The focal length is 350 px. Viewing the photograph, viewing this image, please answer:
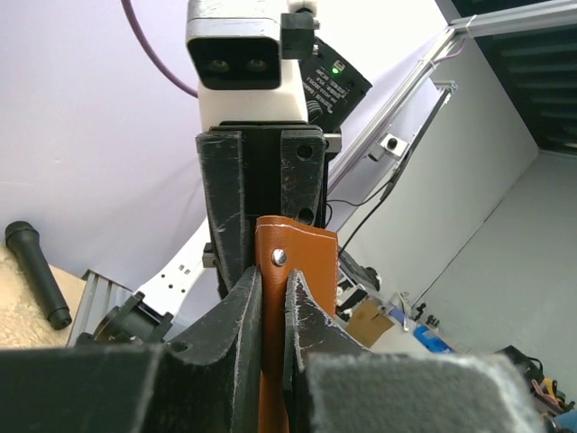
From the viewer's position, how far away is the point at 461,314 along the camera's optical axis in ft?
9.09

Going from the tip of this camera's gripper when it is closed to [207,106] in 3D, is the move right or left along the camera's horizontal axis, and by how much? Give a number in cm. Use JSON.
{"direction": "left", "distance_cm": 3.8}

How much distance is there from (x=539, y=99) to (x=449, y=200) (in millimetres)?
1041

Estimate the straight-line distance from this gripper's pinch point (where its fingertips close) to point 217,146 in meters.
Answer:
0.07

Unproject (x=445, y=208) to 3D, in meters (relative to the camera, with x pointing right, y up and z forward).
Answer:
(1.235, 0.087, 2.854)

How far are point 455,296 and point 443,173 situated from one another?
3.351ft

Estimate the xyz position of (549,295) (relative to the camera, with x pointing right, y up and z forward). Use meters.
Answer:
(1.807, -0.537, 2.459)

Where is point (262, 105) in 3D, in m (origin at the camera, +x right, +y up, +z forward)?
(-0.017, 0.061, 0.188)

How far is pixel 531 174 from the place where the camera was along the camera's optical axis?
3.10 metres

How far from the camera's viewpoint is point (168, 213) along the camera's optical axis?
2.390ft

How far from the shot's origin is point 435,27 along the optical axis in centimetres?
82.0

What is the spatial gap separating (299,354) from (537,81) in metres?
3.31

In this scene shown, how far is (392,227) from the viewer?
2723mm

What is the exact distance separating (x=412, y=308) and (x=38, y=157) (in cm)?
293.1

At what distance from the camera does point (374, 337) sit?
9.441ft

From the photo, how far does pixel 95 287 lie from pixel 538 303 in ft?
9.25

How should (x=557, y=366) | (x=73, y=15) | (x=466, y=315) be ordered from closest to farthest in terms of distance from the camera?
(x=73, y=15)
(x=557, y=366)
(x=466, y=315)

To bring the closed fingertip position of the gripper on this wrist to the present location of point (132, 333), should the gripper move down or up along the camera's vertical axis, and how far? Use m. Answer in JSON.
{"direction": "down", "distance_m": 0.118}

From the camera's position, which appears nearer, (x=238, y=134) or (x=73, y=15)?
(x=238, y=134)

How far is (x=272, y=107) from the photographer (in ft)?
0.62

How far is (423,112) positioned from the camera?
0.87 metres

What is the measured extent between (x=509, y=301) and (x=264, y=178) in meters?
2.97

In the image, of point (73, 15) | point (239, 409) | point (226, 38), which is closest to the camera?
point (239, 409)

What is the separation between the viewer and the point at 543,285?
2.53 m

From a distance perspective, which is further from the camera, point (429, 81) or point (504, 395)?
point (429, 81)

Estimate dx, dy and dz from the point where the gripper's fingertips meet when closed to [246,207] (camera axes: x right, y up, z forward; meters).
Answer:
(-0.018, 0.031, 0.046)

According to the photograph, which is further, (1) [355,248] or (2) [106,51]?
(1) [355,248]
